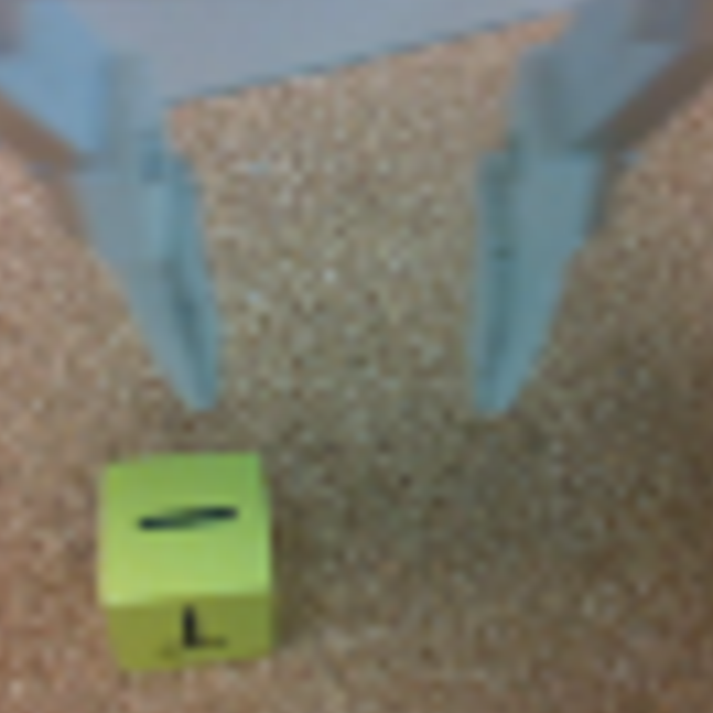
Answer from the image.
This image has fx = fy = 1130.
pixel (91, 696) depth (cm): 25.3
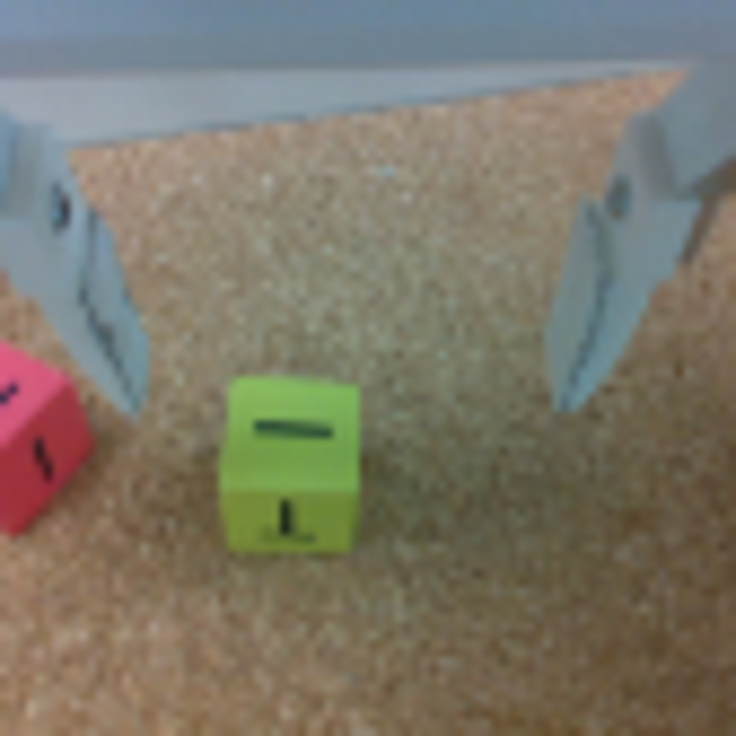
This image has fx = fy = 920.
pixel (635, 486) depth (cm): 27.3
